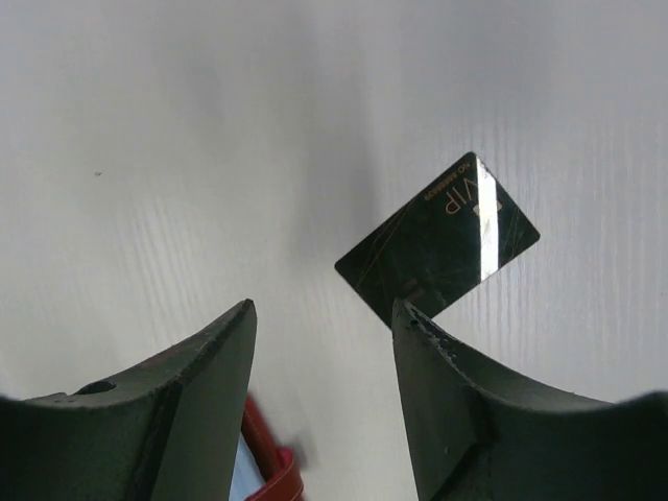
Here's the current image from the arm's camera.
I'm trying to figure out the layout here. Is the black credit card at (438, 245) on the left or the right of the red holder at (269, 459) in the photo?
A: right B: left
A
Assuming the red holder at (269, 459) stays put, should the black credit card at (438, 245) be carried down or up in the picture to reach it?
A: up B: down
B
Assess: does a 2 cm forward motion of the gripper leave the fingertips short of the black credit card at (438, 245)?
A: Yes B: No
A
